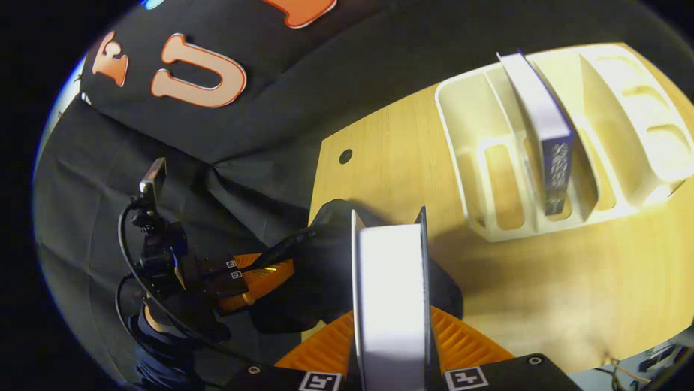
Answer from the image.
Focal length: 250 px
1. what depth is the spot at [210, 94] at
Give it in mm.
About 556 mm.
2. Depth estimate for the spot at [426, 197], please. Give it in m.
About 0.480 m.
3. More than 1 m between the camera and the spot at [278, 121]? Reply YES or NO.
NO.
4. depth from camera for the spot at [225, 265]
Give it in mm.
About 267 mm.
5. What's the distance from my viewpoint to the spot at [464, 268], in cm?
About 36.3 cm.
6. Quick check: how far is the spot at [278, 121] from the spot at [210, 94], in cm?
About 25.4 cm.
